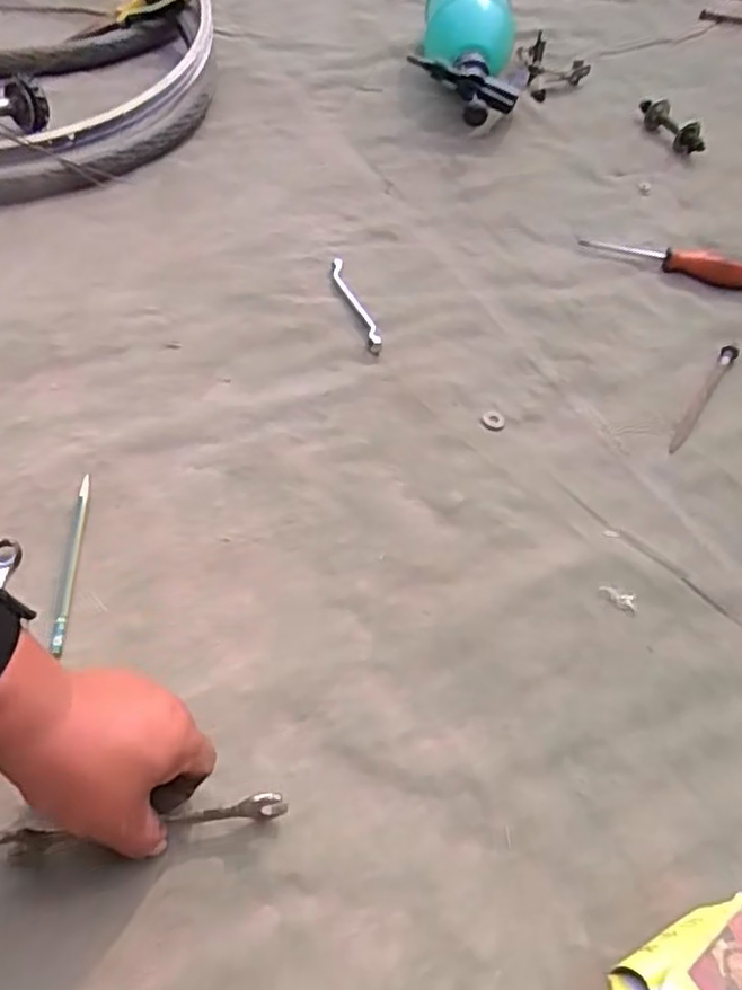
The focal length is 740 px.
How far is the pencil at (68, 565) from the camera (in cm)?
55.1
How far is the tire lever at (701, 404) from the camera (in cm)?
70.1
